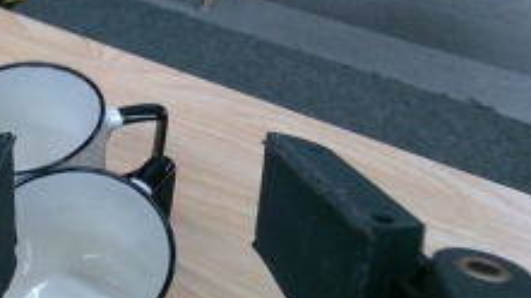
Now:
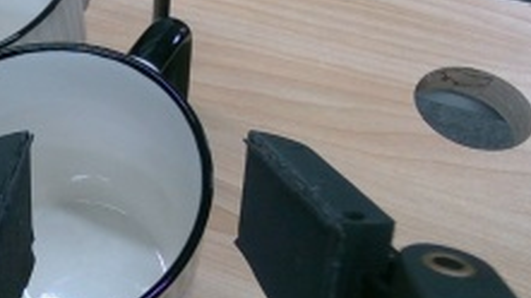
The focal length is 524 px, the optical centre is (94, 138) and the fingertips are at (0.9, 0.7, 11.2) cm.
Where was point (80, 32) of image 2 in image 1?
[102, 160]
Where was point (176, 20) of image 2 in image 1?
[167, 157]
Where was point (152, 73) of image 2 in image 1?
[144, 191]
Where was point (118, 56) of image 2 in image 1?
[122, 178]
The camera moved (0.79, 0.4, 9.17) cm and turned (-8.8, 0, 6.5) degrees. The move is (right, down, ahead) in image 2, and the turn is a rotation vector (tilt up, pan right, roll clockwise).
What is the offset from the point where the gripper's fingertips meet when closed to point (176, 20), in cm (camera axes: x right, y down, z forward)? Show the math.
Same point in image 1: (167, 157)
Lens distortion: small
With the camera's turn undone = (167, 157) rotated by (8.8, 0, -6.5) degrees = (165, 68)
Shift in y = 68 - 20 = 48 px
Pixels from centre = 68 - 138 = -70 px
Depth = (focal length * move down - pixels from centre * move ahead) / shift = (524 * 0.4 - (-70) * 9.17) / 48 = (209.6 - (-641.9)) / 48 = 851.5 / 48 = 17.7 cm
Right of the camera = (x - centre x) * depth / focal length = (176 - 94) * 17.7 / 524 = 2.8 cm
Down from the camera = (y - centre y) * depth / focal length = (20 - 138) * 17.7 / 524 = -4.0 cm
From the fingertips = (right, down, depth) - fingertips = (2.8, -4.0, 17.7) - (0.9, 0.7, 11.2) = (1.9, -4.7, 6.5) cm
Would the fingertips close on that exact spot? no
